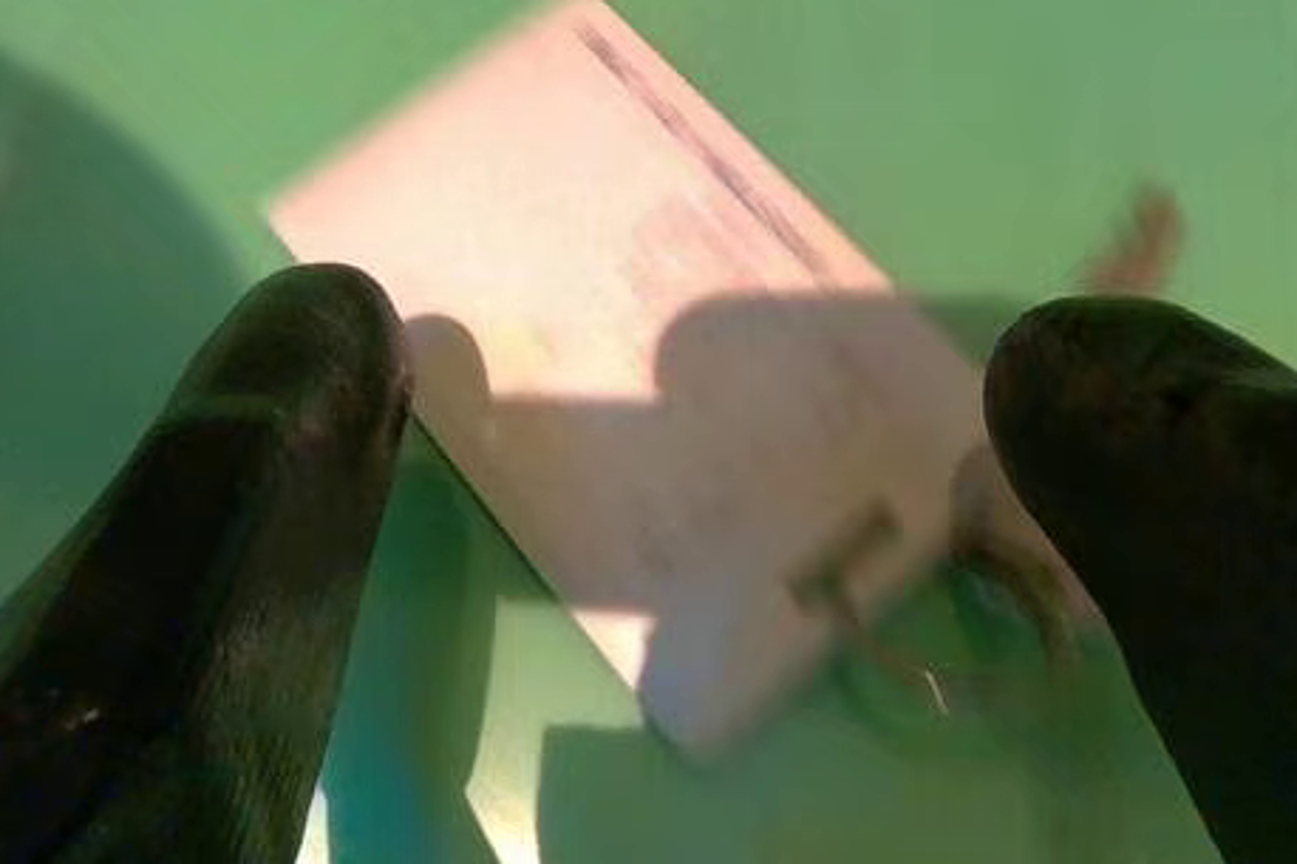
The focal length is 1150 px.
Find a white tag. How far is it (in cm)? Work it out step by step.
Pixel: (683, 392)
Opposite edges: (477, 489), (827, 219)
Size in pixels = sqrt((827 - 477)^2 + (489 - 219)^2) = 442 px
Actual size ≈ 4.9 cm
Distance from the camera = focal length * actual size / size in pixels = 1150 * 4.9 / 442 = 12.7 cm
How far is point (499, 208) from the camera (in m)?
0.133
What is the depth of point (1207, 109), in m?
0.142
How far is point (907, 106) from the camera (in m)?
0.140
